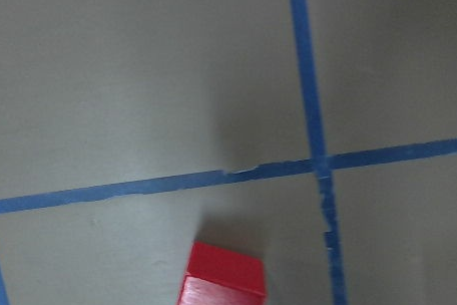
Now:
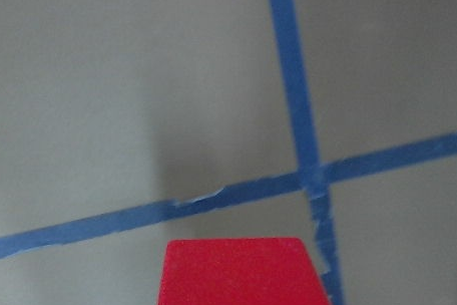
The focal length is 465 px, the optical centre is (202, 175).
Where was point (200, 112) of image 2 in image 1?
[343, 46]
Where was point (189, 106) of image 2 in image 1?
[334, 41]
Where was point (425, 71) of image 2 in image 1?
out of view
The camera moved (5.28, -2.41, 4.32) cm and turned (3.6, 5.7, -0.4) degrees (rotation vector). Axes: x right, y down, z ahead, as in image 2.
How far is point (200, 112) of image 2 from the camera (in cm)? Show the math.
Same point in image 1: (343, 46)
Lens distortion: small
With the camera's turn undone = (343, 46) rotated by (-3.6, -5.7, 0.4) degrees = (293, 81)
Disparity in x = 293 - 200 = 93 px
Pixels from centre = 293 - 202 = 91 px
Depth = (focal length * move right - pixels from centre * move ahead) / disparity = (465 * 5.28 - 91 * 4.32) / 93 = (2455.2 - 393.12) / 93 = 2062.08 / 93 = 22.2 cm
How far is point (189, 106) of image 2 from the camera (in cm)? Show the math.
Same point in image 1: (334, 41)
Lens distortion: small
With the camera's turn undone = (334, 41) rotated by (-3.6, -5.7, 0.4) degrees = (284, 76)
Disparity in x = 284 - 189 = 95 px
Pixels from centre = 284 - 202 = 82 px
Depth = (focal length * move right - pixels from centre * move ahead) / disparity = (465 * 5.28 - 82 * 4.32) / 95 = (2455.2 - 354.24) / 95 = 2100.96 / 95 = 22.1 cm
